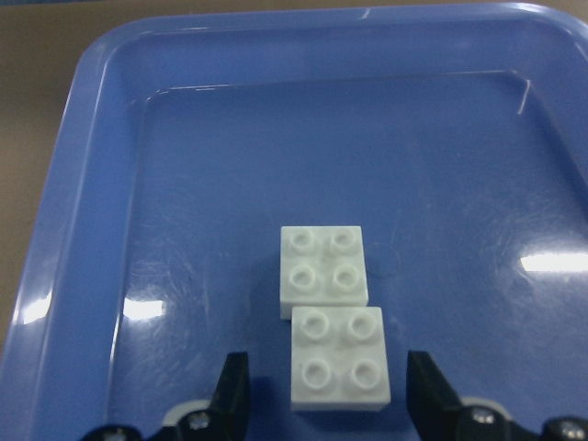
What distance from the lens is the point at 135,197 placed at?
200 millimetres

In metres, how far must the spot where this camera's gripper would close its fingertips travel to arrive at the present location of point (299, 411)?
0.017

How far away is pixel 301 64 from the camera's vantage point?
236 millimetres

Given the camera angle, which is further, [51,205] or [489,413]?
[51,205]

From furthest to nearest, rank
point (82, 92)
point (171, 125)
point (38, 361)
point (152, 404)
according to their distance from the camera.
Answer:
point (171, 125)
point (82, 92)
point (152, 404)
point (38, 361)

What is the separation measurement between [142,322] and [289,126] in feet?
0.395

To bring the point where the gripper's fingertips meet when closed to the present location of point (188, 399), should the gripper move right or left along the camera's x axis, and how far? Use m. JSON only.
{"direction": "left", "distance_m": 0.050}

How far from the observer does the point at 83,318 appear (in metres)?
0.154

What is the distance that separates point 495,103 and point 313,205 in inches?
4.82

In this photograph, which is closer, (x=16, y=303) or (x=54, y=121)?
(x=16, y=303)

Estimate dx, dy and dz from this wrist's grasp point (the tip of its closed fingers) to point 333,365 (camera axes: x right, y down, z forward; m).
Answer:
(0.001, -0.010, -0.019)

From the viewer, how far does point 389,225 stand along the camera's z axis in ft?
0.634

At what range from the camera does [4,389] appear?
0.410 ft

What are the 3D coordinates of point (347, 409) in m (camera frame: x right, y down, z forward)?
(0.018, 0.065, 0.147)

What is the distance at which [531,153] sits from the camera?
8.52 inches

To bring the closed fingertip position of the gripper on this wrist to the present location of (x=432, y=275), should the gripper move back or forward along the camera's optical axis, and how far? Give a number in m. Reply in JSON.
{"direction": "forward", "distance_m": 0.020}

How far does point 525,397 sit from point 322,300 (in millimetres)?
82

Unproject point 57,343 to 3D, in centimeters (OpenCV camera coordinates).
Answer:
(-7.8, 4.0, 13.9)

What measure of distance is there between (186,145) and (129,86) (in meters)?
0.044

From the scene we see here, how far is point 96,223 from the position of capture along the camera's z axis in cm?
17.3

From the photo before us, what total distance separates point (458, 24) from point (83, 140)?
19.8 cm

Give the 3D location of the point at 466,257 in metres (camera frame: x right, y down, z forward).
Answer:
(0.074, 0.016, 0.185)

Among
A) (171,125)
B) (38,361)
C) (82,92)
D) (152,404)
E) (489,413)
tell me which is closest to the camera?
(489,413)

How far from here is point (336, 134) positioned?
22.2 cm

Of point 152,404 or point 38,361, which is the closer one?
point 38,361

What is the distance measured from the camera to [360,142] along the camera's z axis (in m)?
0.219

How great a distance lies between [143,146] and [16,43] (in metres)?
0.126
